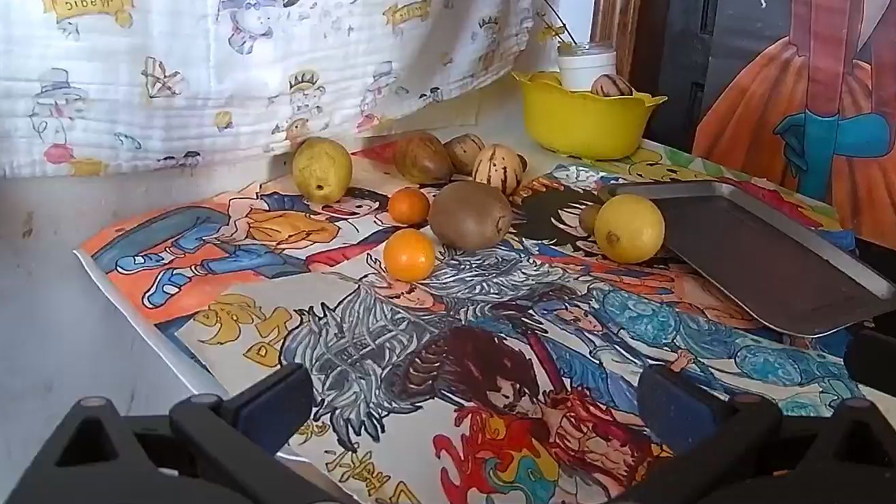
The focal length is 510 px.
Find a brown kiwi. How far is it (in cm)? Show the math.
Location: (468, 215)
Edges: (432, 205), (509, 227)
Span in the image = sqrt((509 - 432)^2 + (227 - 205)^2) = 80 px
Actual span: about 5.9 cm
Distance = focal length * actual span / span in the image = 510 * 5.9 / 80 = 37.6 cm
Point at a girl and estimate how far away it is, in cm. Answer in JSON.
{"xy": [811, 113], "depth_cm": 81.8}
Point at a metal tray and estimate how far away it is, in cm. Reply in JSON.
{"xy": [804, 287], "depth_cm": 38.0}
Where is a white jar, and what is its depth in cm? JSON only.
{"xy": [582, 64], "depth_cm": 63.7}
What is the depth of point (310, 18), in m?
0.375
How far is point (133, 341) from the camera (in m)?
0.231
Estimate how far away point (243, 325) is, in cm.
23.0
